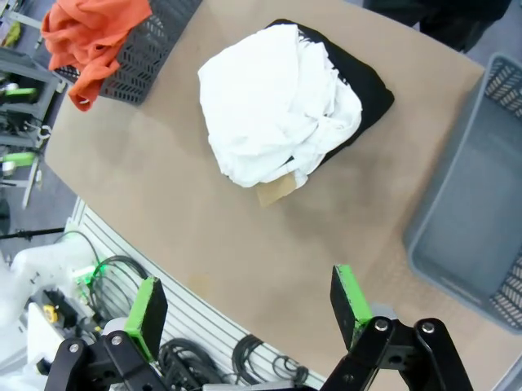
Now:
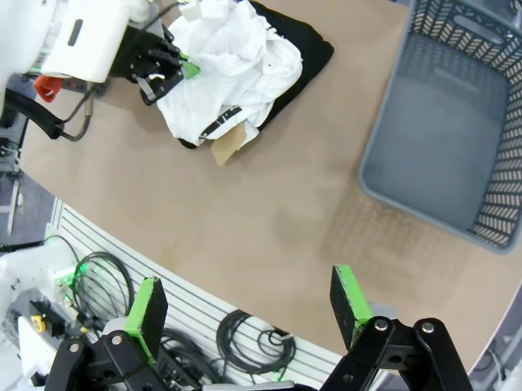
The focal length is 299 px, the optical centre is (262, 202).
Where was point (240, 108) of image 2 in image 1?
[292, 157]
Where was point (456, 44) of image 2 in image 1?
[514, 110]
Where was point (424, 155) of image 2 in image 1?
[465, 222]
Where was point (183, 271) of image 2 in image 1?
[212, 299]
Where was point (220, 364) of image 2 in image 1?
[232, 378]
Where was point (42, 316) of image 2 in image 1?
[54, 307]
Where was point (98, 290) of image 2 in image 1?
[116, 291]
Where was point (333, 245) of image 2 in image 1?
[364, 297]
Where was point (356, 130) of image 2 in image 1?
[405, 188]
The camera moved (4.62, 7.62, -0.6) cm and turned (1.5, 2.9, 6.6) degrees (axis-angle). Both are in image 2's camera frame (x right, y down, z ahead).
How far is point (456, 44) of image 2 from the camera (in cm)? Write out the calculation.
Match in image 1: (514, 110)
Lens distortion: too large to triangulate
Depth ≈ 35.6 cm
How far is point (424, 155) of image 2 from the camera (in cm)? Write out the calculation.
Match in image 1: (465, 222)
Lens distortion: too large to triangulate
Depth ≈ 39.9 cm
